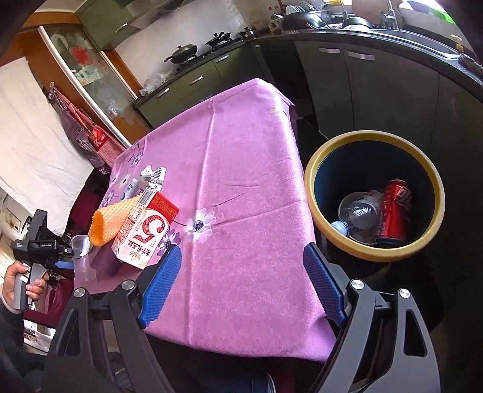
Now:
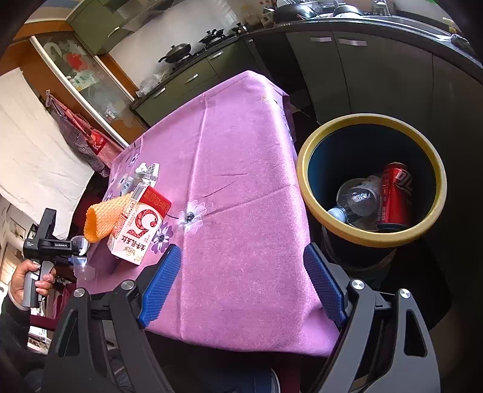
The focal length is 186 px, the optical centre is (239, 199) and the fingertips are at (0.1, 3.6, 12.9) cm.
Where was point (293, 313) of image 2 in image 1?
[301, 322]
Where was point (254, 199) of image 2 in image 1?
[265, 212]
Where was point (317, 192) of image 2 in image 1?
[321, 204]
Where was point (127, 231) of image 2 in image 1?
[134, 236]
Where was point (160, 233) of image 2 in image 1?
[166, 239]
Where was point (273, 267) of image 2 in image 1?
[283, 279]
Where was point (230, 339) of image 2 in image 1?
[239, 345]
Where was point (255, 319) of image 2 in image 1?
[265, 327]
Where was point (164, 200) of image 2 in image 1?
[172, 207]
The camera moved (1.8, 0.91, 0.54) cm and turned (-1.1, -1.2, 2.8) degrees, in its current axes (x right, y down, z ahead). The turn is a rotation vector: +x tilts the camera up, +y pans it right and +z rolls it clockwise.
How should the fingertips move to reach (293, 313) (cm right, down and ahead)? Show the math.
Match in image 1: (301, 322)
Lens distortion: too large to triangulate
Depth by eye: about 12.2 cm
Right of the camera: about 4.3 cm
Down from the camera: about 8.9 cm
From the fingertips = (right, down, depth) - fingertips = (4.3, 8.9, 12.2) - (0.1, 3.6, 12.9) = (4.2, 5.3, -0.7) cm
Would closing now pinch that exact spot? no
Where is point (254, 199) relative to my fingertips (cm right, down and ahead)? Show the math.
Match in image 1: (265, 212)
Lens distortion: small
With the camera's turn undone = (265, 212) rotated by (1.1, 1.2, -2.8) degrees = (269, 207)
Disparity in x = 269 - 254 = 15 px
Pixels from centre = 269 - 239 = 30 px
Depth = (focal length * move right - pixels from centre * move ahead) / disparity = (186 * 1.8 - 30 * 0.54) / 15 = (334.8 - 16.2) / 15 = 318.6 / 15 = 21.2 cm
Right of the camera = (x - centre x) * depth / focal length = (254 - 239) * 21.2 / 186 = 1.7 cm
Down from the camera = (y - centre y) * depth / focal length = (199 - 199) * 21.2 / 186 = 0.0 cm
From the fingertips = (right, down, depth) - fingertips = (1.7, 0.0, 21.2) - (0.1, 3.6, 12.9) = (1.6, -3.6, 8.3) cm
Would closing now pinch that exact spot? no
